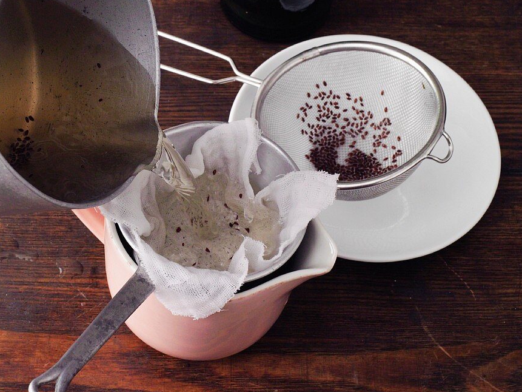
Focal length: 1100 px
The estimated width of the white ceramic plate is 16.1 centimetres.
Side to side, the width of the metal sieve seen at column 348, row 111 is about 10.4 centimetres.
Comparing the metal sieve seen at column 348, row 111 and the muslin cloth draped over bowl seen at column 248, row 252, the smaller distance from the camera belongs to the muslin cloth draped over bowl.
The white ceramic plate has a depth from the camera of 68.4 centimetres.
